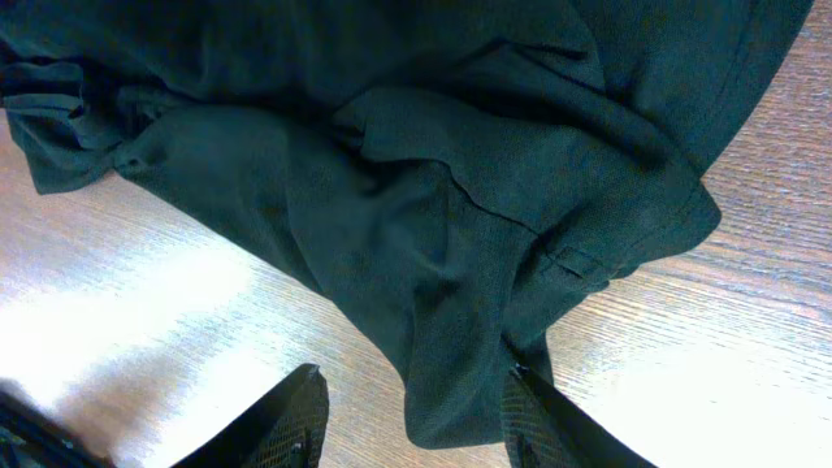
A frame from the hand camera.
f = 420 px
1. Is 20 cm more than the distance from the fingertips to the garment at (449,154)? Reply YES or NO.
YES
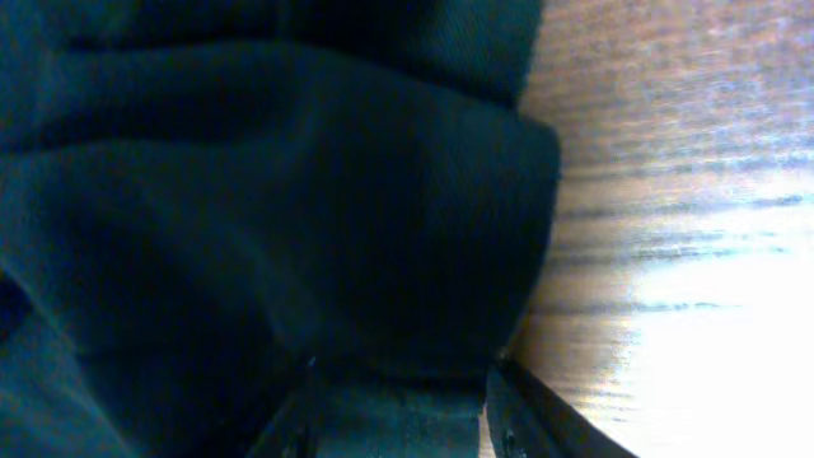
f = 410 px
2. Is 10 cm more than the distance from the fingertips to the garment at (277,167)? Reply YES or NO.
YES
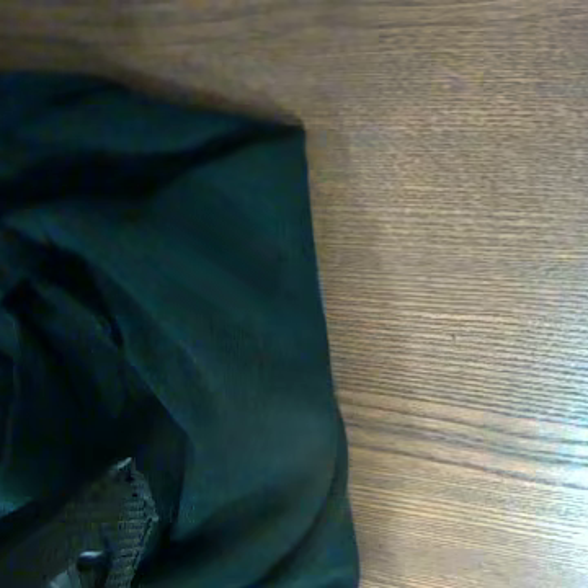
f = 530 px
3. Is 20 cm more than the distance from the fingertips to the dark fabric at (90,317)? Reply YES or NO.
YES
